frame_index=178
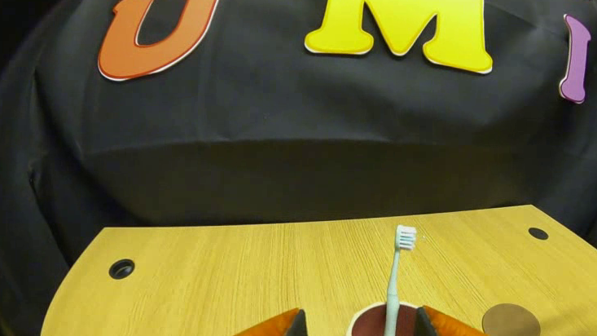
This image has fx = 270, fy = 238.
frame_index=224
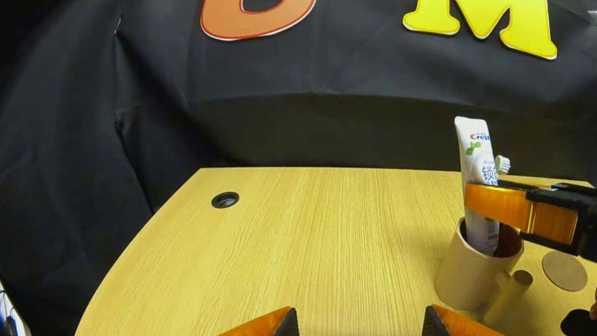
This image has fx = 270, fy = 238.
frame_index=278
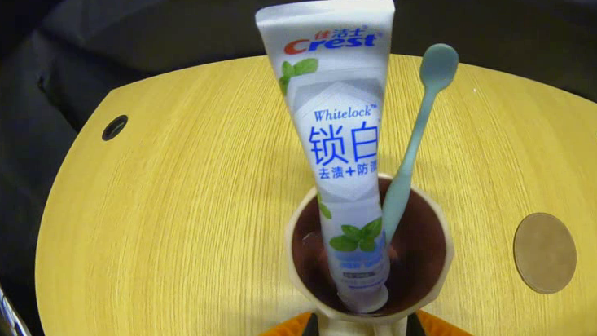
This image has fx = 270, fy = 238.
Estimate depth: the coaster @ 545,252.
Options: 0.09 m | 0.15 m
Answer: 0.15 m
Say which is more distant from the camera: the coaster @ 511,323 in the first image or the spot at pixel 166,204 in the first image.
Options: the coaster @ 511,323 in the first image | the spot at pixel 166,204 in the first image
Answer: the spot at pixel 166,204 in the first image
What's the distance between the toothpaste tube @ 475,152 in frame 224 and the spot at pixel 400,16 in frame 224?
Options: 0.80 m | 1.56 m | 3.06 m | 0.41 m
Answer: 0.41 m
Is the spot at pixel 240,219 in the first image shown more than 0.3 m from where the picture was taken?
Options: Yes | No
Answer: Yes
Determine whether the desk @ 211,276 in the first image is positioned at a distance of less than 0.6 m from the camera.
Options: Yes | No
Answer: Yes
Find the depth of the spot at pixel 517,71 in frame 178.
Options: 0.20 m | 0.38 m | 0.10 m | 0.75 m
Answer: 0.38 m
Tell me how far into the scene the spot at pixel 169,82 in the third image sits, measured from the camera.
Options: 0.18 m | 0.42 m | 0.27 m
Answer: 0.42 m
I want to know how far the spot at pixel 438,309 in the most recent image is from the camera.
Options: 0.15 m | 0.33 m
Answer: 0.15 m
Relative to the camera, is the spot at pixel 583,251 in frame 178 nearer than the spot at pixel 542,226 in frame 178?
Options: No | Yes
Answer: Yes
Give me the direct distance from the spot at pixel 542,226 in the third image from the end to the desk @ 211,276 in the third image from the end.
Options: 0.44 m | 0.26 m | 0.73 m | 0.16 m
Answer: 0.73 m
